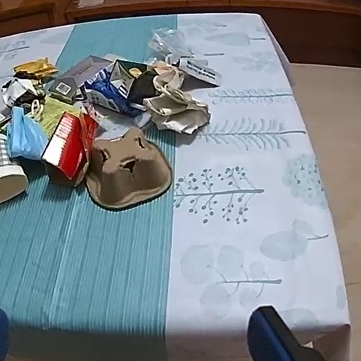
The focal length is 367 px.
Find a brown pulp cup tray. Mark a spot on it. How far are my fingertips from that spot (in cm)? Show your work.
Where the fingertips would meet: at (130, 313), depth ≈ 12.9 cm
Brown pulp cup tray: at (130, 170), depth ≈ 42.6 cm
Forward = object depth - fingertip depth = 42.6 - 12.9 = 29.7 cm
Right of the fingertips ≈ 0.3 cm
Down from the fingertips ≈ -8.6 cm
Distance = √(forward² + right² + down²) = √(29.7² + 0.3² + (-8.6)²) = 30.9 cm
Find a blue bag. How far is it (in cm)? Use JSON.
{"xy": [23, 136], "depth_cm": 46.2}
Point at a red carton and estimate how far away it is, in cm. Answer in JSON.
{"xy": [69, 152], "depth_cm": 44.0}
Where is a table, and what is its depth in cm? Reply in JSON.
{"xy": [246, 254], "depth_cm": 37.3}
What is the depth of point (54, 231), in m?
0.43
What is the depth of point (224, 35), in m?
0.65
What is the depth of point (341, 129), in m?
1.37
